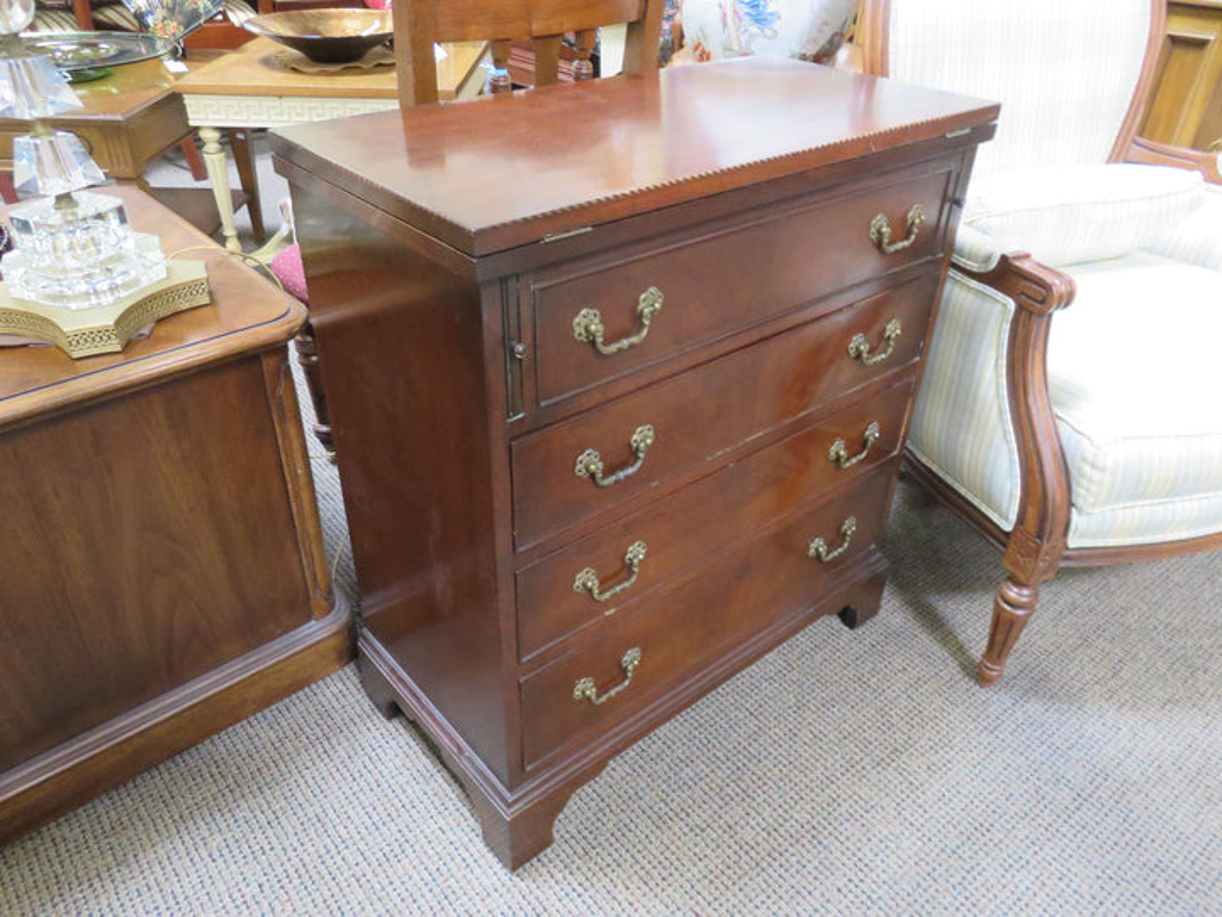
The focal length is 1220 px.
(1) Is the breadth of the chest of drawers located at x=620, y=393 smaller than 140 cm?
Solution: yep
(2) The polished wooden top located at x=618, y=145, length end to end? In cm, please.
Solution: 81 cm
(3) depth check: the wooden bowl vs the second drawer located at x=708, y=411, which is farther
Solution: the wooden bowl
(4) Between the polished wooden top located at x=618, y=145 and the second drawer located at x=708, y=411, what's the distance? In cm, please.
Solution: 34 cm
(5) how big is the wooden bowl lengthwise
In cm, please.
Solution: 34 cm
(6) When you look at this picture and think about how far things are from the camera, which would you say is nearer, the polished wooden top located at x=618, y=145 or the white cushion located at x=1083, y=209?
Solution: the polished wooden top
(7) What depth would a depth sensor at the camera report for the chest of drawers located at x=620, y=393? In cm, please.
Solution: 138 cm
